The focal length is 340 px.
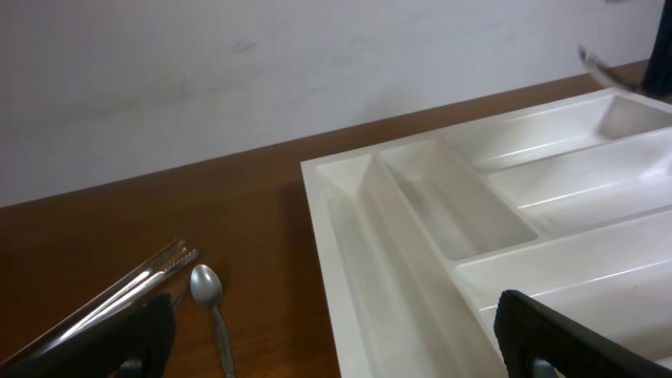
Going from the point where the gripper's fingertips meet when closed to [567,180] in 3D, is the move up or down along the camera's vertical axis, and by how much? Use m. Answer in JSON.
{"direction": "up", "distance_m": 0.044}

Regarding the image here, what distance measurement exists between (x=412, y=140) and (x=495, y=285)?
218 millimetres

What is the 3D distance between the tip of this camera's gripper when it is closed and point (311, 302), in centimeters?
22.5

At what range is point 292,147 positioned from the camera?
59.6cm

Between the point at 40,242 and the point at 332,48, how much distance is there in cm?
52.1

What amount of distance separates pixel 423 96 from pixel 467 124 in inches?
7.87

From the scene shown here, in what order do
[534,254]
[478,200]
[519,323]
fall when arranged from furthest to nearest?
[478,200] > [534,254] > [519,323]

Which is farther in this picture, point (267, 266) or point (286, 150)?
point (286, 150)

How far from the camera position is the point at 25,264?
0.441 metres

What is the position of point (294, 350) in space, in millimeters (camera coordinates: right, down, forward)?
(-34, 129, 272)

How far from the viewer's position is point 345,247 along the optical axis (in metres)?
0.362

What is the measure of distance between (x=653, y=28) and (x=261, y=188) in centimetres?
76.7

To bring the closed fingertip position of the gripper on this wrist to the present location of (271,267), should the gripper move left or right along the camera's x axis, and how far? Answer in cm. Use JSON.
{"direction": "left", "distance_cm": 6.8}

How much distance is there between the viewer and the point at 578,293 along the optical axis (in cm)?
26.9

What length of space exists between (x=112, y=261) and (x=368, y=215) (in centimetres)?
31.6

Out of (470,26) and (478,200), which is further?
(470,26)

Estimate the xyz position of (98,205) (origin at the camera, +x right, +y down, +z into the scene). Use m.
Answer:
(-0.386, 0.025, 0.546)

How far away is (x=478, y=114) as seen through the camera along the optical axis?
0.574 meters

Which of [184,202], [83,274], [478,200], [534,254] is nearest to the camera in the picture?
[534,254]

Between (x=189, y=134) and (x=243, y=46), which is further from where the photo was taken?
(x=189, y=134)

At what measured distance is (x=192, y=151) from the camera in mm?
608

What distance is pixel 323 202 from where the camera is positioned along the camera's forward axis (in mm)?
349

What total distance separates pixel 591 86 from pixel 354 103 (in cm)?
41.7

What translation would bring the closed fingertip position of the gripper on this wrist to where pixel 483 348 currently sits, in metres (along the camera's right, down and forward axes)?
(0.092, 0.065, 0.115)

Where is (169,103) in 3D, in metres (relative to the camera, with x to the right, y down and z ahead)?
(-0.277, -0.143, 0.561)

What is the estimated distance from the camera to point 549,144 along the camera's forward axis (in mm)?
455

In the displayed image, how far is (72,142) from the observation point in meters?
0.567
